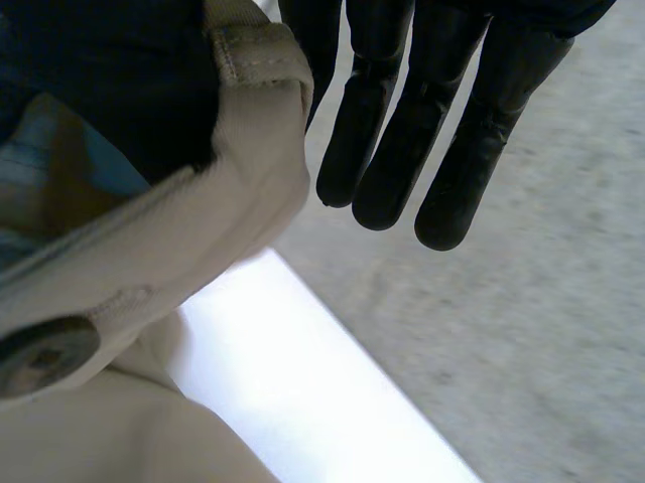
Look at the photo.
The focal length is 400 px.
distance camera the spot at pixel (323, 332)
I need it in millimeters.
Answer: 674mm
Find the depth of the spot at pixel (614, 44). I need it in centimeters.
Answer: 54.5cm
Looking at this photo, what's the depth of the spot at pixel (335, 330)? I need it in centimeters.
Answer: 70.7cm
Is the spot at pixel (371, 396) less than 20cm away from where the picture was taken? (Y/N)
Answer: N
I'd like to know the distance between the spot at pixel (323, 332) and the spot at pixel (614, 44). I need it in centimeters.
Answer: 60.2cm
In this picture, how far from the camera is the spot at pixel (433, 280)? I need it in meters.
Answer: 0.661m
